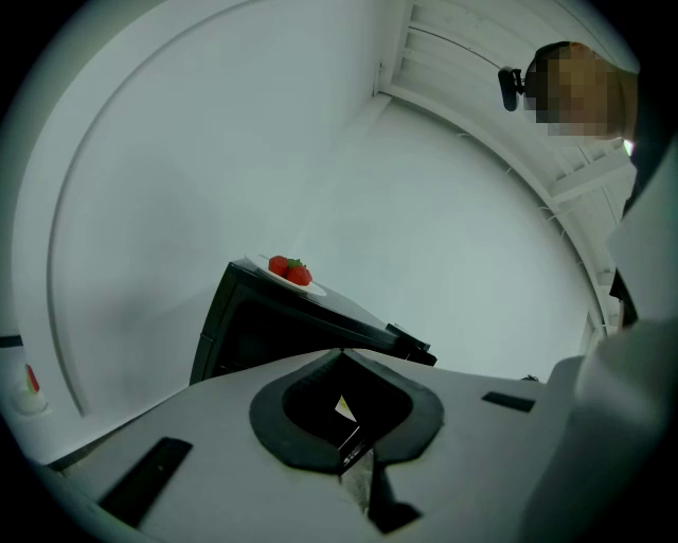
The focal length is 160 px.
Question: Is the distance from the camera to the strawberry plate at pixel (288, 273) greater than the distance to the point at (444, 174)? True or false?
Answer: False

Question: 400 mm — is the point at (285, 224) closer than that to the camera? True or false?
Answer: False

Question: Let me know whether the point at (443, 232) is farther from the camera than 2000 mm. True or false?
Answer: False

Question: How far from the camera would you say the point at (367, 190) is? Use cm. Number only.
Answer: 98.6

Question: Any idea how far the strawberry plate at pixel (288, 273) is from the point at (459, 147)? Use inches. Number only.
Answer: 71.7

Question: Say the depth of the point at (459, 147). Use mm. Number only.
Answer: 1045

